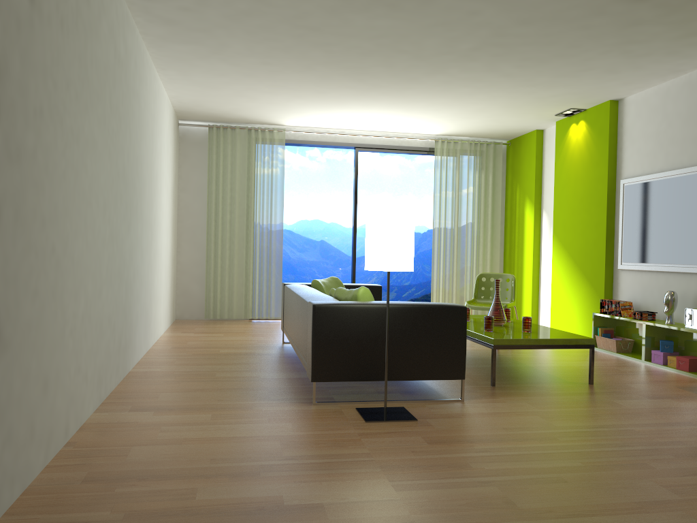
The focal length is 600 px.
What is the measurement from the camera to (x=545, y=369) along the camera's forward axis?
5099mm

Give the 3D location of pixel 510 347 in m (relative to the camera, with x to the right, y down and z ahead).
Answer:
(1.18, 0.63, 4.40)

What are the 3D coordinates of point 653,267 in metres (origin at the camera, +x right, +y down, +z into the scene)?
(2.93, 0.06, 5.80)

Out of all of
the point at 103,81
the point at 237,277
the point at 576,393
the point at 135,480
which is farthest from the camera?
the point at 237,277

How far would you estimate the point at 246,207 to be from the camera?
8041 mm

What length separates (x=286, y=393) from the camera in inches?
158

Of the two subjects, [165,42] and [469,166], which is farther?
[469,166]

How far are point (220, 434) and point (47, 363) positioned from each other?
36.7 inches

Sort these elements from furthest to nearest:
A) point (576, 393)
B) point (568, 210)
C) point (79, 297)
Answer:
point (568, 210), point (576, 393), point (79, 297)

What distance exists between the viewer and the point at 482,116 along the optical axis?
7298mm

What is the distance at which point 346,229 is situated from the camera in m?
14.7

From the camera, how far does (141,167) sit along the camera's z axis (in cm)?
500

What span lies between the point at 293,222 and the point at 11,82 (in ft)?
40.6

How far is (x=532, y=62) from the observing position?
17.2 feet

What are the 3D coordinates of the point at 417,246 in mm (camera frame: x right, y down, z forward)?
(1680, -356, 14681)

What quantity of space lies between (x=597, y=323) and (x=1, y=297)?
5738 mm

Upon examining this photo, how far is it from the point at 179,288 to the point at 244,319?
3.16 ft

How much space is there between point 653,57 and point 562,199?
8.08 ft

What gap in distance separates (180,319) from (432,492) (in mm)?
6226

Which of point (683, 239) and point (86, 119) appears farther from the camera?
point (683, 239)

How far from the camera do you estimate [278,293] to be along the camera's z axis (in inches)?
322

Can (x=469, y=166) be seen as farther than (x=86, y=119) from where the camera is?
Yes

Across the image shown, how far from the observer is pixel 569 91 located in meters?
6.14
